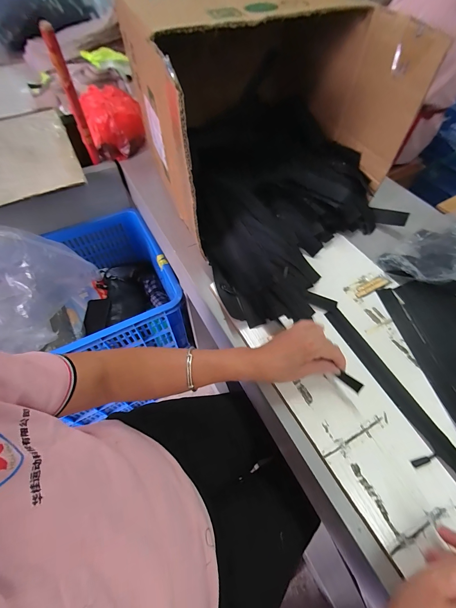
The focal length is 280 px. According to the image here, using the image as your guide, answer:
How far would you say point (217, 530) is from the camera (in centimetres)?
42.0

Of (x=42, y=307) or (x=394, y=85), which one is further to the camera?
(x=42, y=307)

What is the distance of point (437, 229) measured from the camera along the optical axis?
1.880ft

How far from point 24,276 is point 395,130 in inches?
33.36

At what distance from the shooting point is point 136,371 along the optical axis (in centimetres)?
37.8

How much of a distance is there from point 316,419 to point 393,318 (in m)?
0.234

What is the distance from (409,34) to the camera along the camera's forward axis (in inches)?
16.93

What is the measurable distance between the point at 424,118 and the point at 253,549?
1.405 m

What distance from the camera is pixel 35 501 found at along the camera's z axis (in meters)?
0.216

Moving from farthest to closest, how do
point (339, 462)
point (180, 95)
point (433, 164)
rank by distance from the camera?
point (433, 164), point (339, 462), point (180, 95)

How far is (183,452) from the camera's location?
46.9cm

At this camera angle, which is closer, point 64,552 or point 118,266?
point 64,552

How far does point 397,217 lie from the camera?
0.594 meters

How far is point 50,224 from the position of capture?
2.893 ft

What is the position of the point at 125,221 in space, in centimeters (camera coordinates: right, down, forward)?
(-31.8, -25.5, 85.6)

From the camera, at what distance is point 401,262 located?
1.699ft

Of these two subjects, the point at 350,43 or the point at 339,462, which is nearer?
the point at 339,462

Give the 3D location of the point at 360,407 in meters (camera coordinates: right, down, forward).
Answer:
(0.193, 0.152, 0.405)

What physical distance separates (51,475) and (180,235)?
1.622 ft

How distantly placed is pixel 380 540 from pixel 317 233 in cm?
48.5

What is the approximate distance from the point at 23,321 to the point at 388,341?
0.800 metres

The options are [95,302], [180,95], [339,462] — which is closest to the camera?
[180,95]

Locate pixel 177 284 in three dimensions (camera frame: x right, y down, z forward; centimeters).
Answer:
(-12.8, -5.1, 70.7)
